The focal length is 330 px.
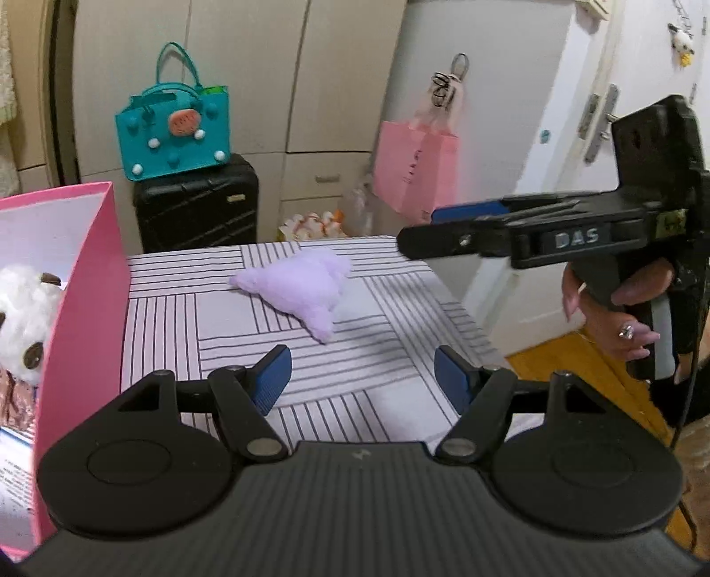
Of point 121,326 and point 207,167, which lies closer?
point 121,326

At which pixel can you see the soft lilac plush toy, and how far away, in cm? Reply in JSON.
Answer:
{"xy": [299, 285], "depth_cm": 29.6}

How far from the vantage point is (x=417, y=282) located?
0.392m

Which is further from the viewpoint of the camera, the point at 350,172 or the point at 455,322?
the point at 350,172

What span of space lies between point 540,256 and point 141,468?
0.150 m

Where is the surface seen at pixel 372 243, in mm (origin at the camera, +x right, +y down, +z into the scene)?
(19, -42, 440)

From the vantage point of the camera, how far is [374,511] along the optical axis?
0.042 metres

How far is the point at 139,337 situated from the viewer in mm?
242

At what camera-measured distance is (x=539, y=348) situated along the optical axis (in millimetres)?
1306

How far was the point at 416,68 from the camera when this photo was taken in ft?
3.100

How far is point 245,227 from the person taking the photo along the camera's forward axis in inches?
35.86

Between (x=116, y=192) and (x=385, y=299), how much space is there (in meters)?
0.955

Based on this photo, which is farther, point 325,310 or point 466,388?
point 325,310

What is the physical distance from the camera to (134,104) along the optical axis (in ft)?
2.056

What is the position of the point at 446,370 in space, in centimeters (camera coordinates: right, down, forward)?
(3.6, 3.9, 12.8)

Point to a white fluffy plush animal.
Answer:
(22, 320)

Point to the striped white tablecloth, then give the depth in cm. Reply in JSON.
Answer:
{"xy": [399, 391], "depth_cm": 26.4}

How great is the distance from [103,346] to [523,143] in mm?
802

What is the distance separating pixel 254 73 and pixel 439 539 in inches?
42.11

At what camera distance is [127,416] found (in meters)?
0.060
